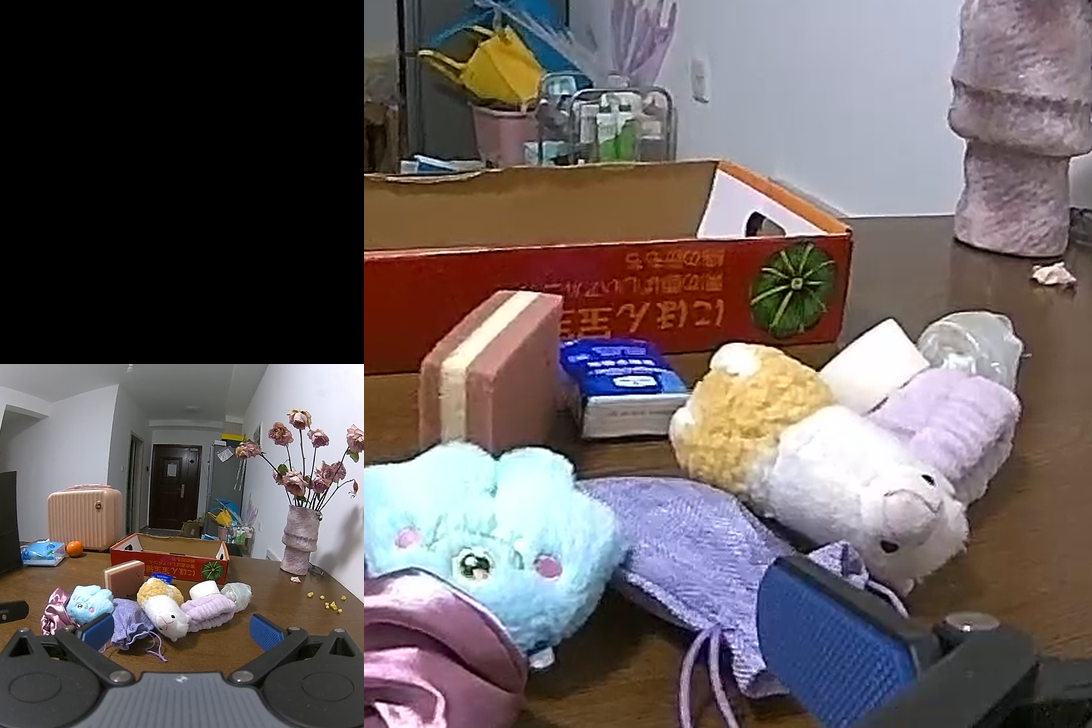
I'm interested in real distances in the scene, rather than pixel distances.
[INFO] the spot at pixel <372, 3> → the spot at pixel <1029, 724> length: 501.1 cm.
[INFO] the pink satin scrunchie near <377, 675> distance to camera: 24.7 cm.
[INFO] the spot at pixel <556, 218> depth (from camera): 75.7 cm.
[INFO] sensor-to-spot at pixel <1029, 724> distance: 9.5 cm.
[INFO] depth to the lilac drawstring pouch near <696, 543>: 33.6 cm.
